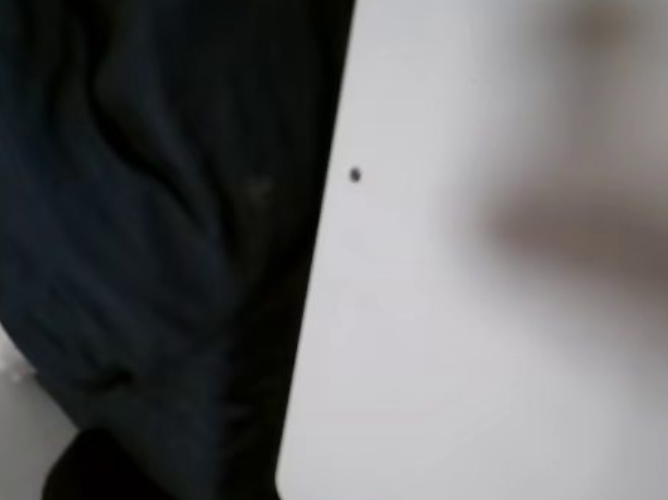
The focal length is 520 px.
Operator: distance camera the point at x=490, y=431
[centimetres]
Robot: Somewhere near 26.9 centimetres.
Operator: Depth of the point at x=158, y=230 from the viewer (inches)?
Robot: It's 17.9 inches away.
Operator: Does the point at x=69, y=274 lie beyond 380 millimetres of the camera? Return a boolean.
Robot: True
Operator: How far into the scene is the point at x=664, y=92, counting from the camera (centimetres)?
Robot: The depth is 18.7 centimetres.
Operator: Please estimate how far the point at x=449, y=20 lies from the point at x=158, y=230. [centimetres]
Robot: My estimate is 31.2 centimetres.
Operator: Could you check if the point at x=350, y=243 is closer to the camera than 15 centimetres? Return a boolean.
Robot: False
